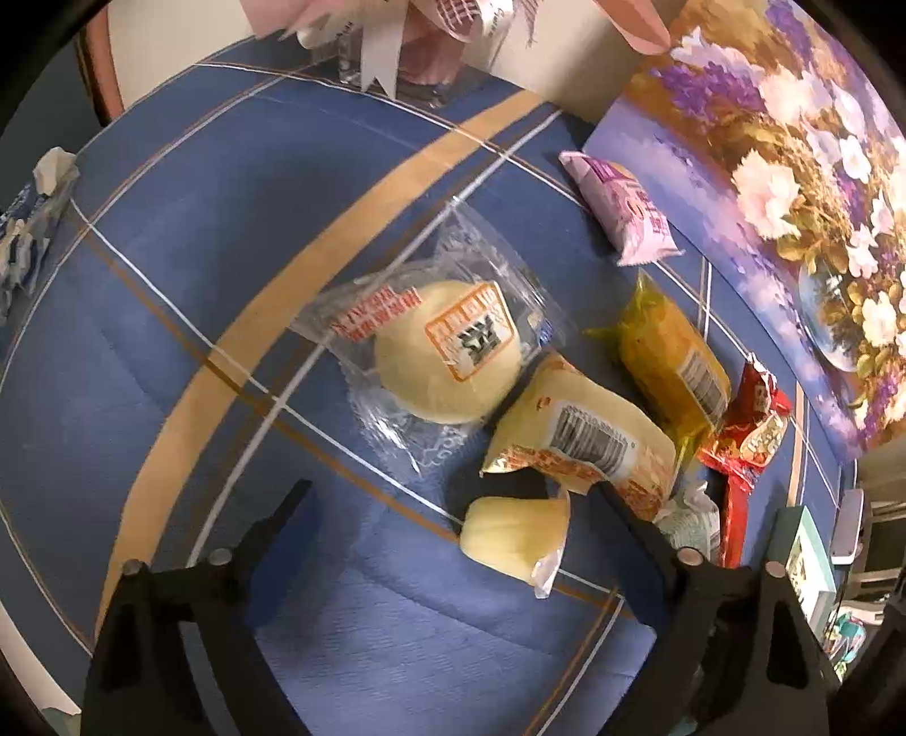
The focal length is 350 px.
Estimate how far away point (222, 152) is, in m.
0.165
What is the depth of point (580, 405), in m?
0.126
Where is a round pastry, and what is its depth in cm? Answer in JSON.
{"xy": [448, 359], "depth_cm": 11.7}
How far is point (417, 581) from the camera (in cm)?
13.2
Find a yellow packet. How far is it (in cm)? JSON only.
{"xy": [665, 354], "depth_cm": 15.1}
